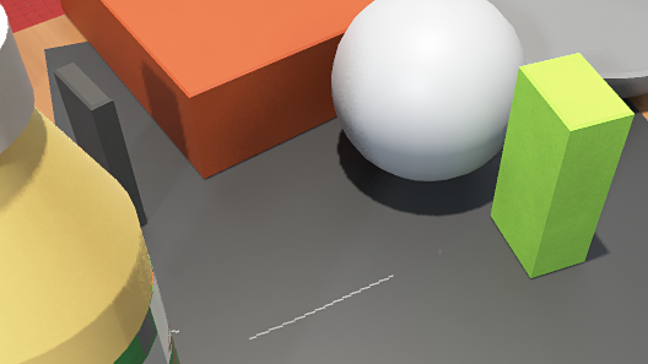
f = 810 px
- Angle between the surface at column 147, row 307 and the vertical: 1°
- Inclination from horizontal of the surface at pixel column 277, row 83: 90°
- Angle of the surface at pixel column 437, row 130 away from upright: 13°
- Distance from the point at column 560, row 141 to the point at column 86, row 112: 13.5cm
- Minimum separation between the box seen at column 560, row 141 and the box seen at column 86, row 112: 11.7cm
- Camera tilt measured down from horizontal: 46°
